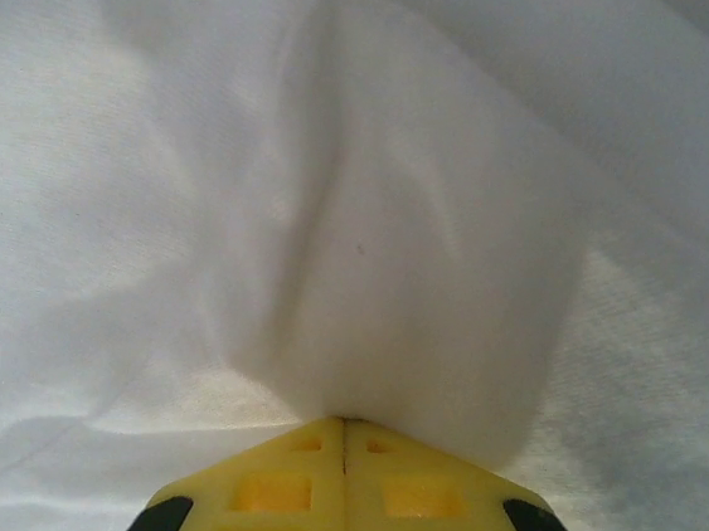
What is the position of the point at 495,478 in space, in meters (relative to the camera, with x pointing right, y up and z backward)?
(0.020, -0.030, -0.070)

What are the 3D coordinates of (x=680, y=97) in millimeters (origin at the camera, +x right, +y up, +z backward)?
(41, 21, -63)

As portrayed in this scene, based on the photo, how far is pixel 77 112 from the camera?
0.253 ft

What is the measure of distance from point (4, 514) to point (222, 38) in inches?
4.85

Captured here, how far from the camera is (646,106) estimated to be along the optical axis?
64 mm

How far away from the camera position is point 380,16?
65 millimetres

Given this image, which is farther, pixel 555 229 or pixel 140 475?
pixel 140 475

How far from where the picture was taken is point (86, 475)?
0.11 metres

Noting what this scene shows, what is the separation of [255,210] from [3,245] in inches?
1.99

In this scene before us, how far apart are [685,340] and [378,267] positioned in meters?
0.05

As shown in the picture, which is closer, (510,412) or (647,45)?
(647,45)

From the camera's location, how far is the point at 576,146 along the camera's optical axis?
67 mm

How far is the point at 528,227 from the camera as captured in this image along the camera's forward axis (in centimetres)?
7.2

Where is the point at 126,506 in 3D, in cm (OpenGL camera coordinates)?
(-5.1, -5.4, -10.7)

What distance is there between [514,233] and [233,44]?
4.8 cm

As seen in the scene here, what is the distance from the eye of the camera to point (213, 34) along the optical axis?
0.228 ft

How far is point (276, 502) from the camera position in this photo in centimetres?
7.2

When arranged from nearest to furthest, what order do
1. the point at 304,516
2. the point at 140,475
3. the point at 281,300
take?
the point at 304,516
the point at 281,300
the point at 140,475

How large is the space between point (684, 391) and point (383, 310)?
4.8 centimetres

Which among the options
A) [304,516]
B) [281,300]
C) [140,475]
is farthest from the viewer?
[140,475]

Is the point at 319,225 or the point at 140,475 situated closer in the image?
the point at 319,225

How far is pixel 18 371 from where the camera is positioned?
0.326 ft

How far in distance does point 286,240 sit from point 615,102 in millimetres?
50
